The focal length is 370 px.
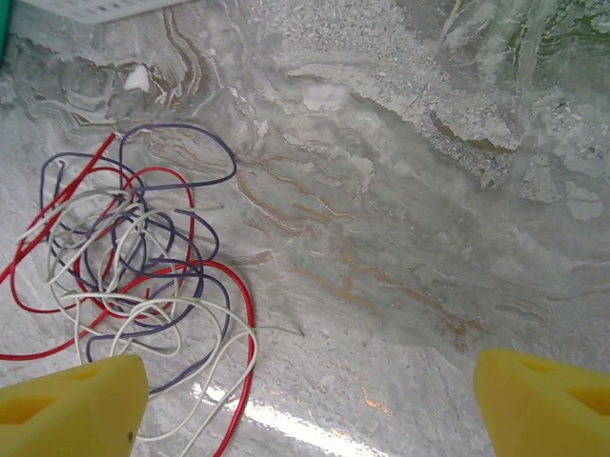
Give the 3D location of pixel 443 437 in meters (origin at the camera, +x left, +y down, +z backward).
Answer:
(-0.056, 0.086, -0.151)

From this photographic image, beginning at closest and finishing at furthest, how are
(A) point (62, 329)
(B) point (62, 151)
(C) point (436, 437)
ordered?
(C) point (436, 437) < (A) point (62, 329) < (B) point (62, 151)

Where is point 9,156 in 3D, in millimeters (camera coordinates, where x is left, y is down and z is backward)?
(224, -55, -278)

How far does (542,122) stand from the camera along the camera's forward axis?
0.509 feet

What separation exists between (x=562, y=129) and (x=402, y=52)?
80 mm

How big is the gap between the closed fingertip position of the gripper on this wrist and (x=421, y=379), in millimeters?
85

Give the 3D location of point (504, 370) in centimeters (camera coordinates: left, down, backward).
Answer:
(-4.4, 3.1, -8.1)

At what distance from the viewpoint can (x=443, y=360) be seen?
155 millimetres

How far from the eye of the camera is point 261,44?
0.211 meters

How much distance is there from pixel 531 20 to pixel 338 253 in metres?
0.134

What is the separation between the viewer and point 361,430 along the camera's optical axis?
163mm

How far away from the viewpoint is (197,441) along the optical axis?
0.189m

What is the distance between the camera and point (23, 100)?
28.1 centimetres

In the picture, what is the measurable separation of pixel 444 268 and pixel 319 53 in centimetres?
12.8

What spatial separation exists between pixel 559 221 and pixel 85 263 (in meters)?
0.253

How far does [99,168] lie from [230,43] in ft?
0.358

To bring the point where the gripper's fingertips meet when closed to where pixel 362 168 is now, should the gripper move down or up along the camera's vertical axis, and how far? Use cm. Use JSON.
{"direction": "up", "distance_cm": 6.5}

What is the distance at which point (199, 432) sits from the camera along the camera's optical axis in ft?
0.617

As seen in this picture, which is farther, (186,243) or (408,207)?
(186,243)

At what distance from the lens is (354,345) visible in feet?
0.555

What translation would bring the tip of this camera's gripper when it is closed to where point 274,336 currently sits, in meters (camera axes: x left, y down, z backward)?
(0.016, 0.018, -0.090)

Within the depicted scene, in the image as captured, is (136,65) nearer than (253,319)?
No

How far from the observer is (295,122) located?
196 mm

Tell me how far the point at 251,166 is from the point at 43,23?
23.1 centimetres

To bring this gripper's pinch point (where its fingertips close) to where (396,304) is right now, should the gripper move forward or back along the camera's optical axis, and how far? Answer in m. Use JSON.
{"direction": "forward", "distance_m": 0.072}

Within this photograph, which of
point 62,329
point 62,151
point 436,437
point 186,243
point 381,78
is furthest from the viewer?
point 62,151
